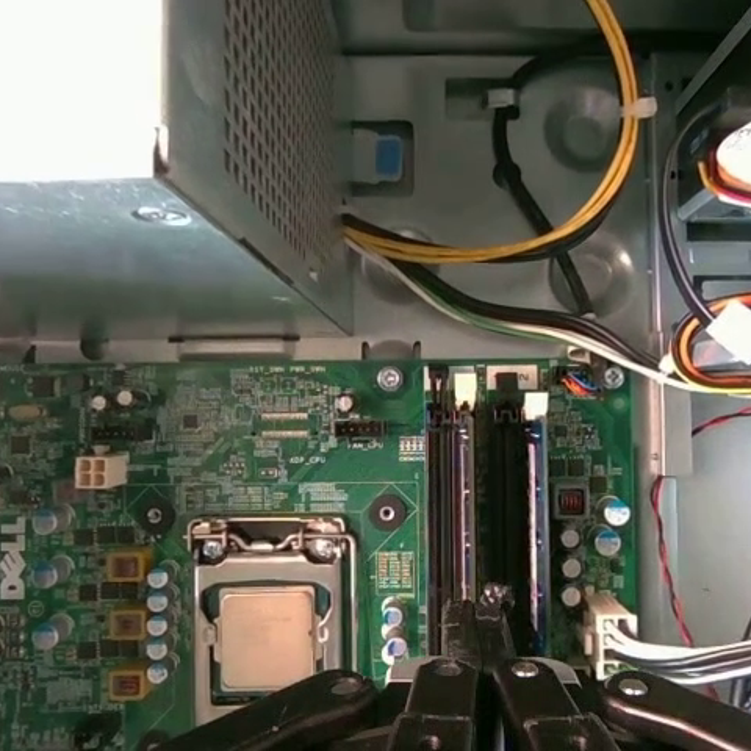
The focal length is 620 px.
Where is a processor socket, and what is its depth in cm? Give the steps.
Location: (266, 634)
Endpoints: (195, 622), (357, 614)
Size in pixels = sqrt((357 - 195)^2 + (622 - 614)^2) = 162 px
Actual size: about 5.0 cm
Distance = focal length * actual size / size in pixels = 620 * 5.0 / 162 = 19.1 cm
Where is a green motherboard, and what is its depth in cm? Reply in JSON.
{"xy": [251, 438], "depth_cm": 20.0}
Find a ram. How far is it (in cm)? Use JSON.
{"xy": [535, 496], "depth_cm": 18.3}
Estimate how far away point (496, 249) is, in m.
0.177
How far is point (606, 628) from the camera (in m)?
0.176
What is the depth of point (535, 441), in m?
0.183
